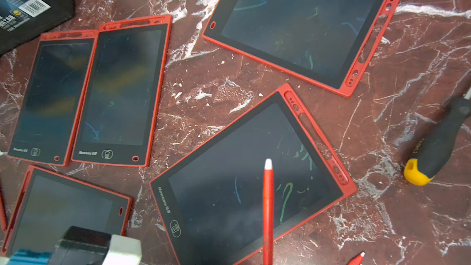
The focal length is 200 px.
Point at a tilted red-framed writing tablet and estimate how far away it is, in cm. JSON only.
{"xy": [251, 188], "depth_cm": 24.1}
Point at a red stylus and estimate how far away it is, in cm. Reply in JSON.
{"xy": [268, 209], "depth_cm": 8.4}
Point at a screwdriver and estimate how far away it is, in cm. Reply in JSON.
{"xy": [443, 138], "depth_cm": 18.3}
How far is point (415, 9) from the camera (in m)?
0.228
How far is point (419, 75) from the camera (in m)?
0.217
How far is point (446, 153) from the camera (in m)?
0.181
